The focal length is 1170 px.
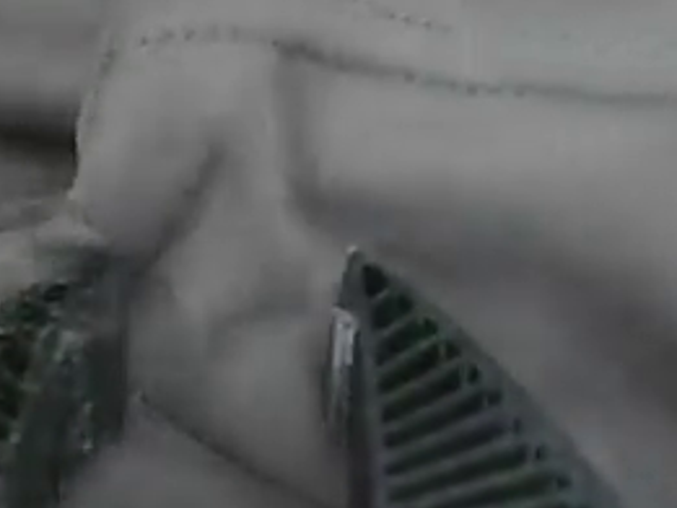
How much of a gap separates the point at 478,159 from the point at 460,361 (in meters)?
0.028

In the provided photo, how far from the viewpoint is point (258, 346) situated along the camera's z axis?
135 millimetres

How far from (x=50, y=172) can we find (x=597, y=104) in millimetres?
64

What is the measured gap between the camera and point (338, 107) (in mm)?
133

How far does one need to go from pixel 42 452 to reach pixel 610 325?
0.218 feet

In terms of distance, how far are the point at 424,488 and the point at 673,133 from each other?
0.057 metres

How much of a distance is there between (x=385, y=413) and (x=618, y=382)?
43 mm

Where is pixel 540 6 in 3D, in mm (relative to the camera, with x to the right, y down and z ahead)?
(23, -28, 136)

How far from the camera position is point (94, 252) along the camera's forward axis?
132 millimetres

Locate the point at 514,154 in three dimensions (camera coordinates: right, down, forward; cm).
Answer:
(1.9, -1.1, 13.4)

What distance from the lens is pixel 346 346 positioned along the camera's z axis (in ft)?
0.411

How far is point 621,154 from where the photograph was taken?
0.135 m

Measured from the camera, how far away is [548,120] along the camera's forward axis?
0.442ft

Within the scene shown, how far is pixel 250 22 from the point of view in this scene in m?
0.131

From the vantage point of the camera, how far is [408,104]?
0.439 ft

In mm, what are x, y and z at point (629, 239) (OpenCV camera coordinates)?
(32, -2, 136)

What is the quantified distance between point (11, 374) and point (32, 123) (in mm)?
36

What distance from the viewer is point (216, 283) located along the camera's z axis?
0.135m
